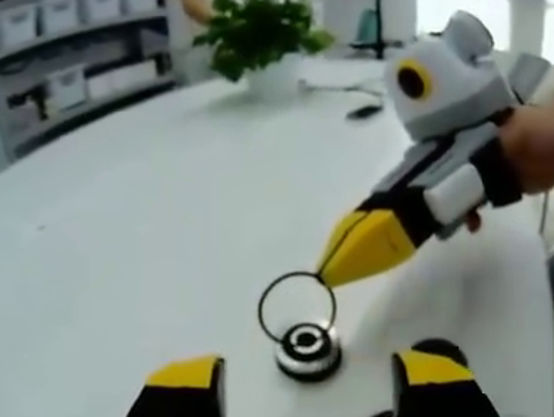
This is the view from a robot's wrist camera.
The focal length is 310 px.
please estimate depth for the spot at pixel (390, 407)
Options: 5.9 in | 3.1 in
5.9 in
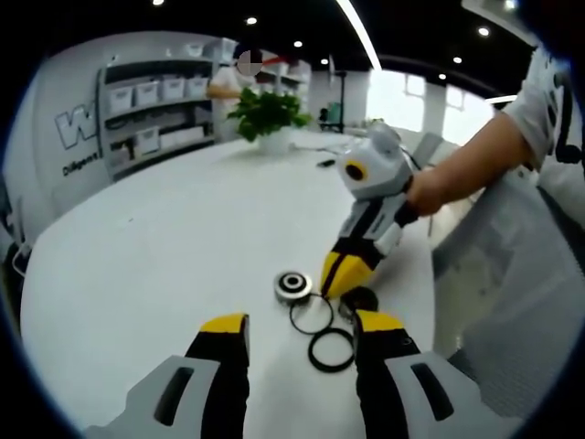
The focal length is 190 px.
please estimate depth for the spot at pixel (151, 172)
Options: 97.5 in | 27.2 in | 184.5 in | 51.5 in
27.2 in
